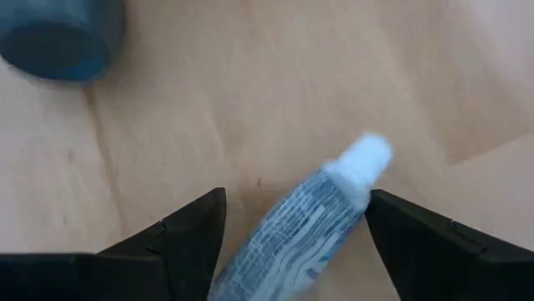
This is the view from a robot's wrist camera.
Work out how far the small white tube is from the camera's viewpoint. Reply in plain English. Answer: The distance between the lens and the small white tube is 0.093 m.
